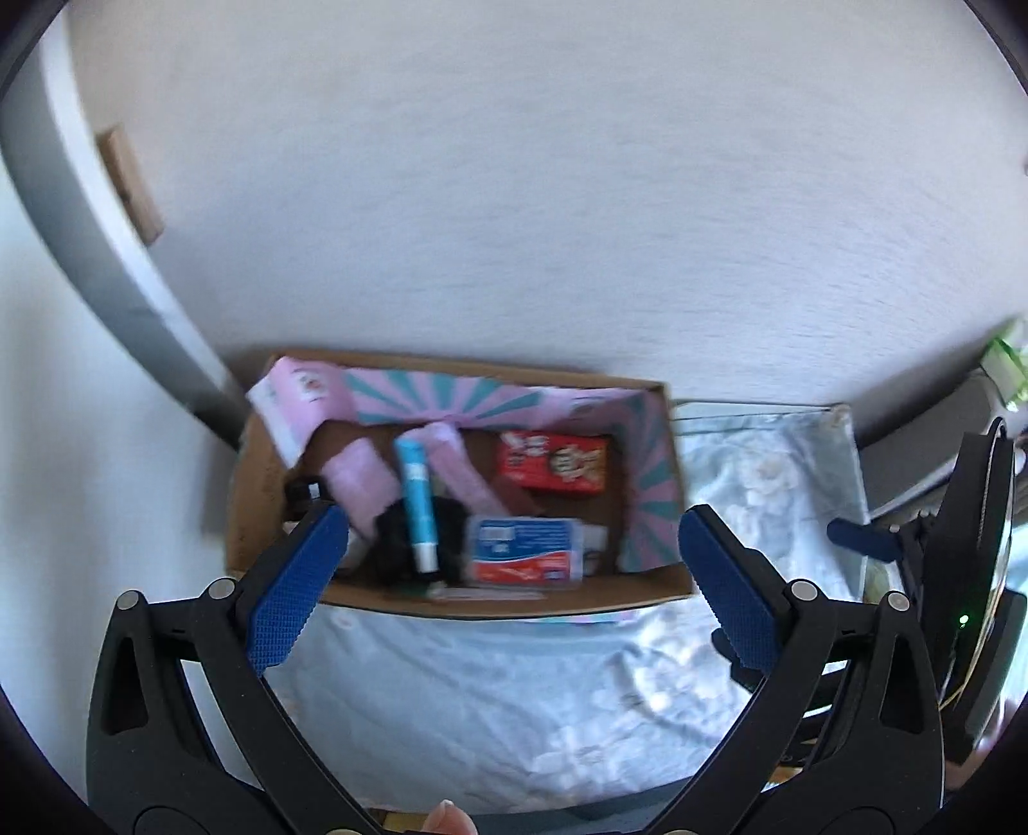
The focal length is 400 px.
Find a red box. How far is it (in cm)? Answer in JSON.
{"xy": [556, 463], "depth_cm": 34.1}
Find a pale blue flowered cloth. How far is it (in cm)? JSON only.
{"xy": [514, 701], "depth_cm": 28.1}
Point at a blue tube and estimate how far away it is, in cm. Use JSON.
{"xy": [416, 508], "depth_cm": 28.2}
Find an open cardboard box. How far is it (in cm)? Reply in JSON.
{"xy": [271, 475], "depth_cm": 27.7}
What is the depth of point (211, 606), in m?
0.053
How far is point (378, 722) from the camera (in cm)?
25.1
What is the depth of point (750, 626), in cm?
6.2
